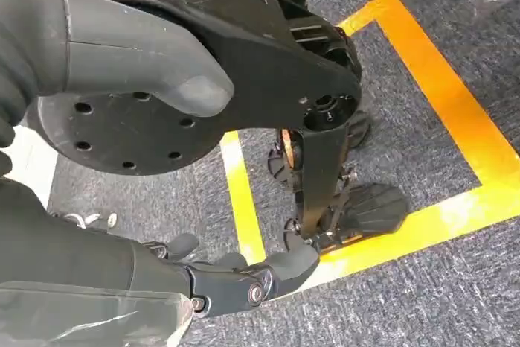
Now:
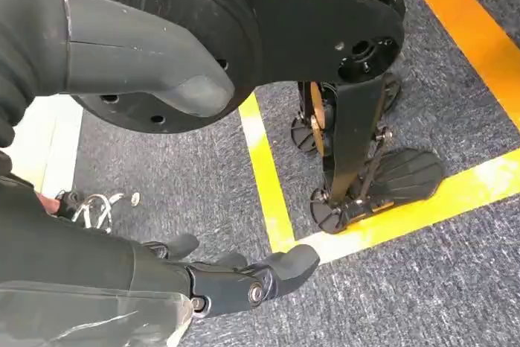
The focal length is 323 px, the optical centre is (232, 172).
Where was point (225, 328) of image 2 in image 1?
out of view
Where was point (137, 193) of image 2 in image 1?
[114, 215]
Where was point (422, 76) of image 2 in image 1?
[390, 115]
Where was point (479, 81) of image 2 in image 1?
[440, 124]
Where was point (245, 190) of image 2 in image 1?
[221, 217]
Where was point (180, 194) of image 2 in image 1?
[157, 217]
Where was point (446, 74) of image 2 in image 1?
[411, 115]
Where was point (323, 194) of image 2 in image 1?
[295, 225]
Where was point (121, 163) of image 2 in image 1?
[100, 182]
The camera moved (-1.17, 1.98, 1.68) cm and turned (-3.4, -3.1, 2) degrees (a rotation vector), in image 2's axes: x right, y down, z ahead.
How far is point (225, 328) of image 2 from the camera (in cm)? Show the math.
Match in image 1: out of view, so can't triangulate
Estimated depth ~ 74.0 cm
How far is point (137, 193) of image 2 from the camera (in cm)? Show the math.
Match in image 1: (114, 215)
Lens distortion: small
Without the rotation = (114, 215) rotated by (3.4, 3.1, -2) degrees = (135, 199)
Disparity in y = 199 - 193 = 6 px, too small to triangulate
Estimated depth ~ 114.0 cm
